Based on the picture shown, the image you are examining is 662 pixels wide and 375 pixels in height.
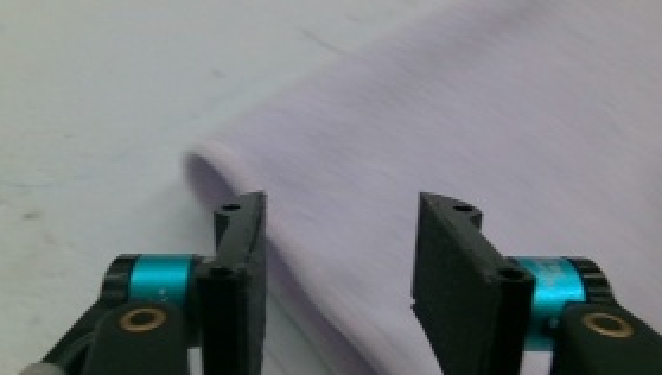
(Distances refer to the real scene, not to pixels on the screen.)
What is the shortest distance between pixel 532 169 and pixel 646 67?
0.081 metres

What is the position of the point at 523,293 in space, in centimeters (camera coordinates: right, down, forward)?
(2.7, 1.5, 7.4)

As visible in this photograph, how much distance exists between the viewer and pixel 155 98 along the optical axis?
187 mm

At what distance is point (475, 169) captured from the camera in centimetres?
18.1

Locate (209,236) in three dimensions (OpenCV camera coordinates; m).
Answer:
(-0.037, 0.015, 0.156)

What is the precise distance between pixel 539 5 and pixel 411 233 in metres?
0.138

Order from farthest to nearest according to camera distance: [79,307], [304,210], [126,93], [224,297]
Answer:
1. [126,93]
2. [304,210]
3. [79,307]
4. [224,297]

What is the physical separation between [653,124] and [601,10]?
6.8 centimetres

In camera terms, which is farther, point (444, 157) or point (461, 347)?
point (444, 157)

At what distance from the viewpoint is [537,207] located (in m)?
0.175

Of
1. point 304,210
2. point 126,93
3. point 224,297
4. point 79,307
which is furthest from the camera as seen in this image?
point 126,93

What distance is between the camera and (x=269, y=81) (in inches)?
7.75

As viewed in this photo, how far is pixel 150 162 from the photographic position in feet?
0.558

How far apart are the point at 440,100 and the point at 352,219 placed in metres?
0.065

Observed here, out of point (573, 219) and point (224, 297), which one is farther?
point (573, 219)

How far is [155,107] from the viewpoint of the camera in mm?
184

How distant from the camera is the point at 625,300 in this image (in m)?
0.157

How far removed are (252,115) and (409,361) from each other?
0.329 feet

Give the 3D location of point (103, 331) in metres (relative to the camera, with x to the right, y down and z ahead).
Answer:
(-0.030, 0.019, 0.065)

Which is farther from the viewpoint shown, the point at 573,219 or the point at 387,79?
the point at 387,79

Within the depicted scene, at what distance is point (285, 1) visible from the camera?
22.6 centimetres

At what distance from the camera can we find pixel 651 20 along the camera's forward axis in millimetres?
240

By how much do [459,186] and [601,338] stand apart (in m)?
0.109
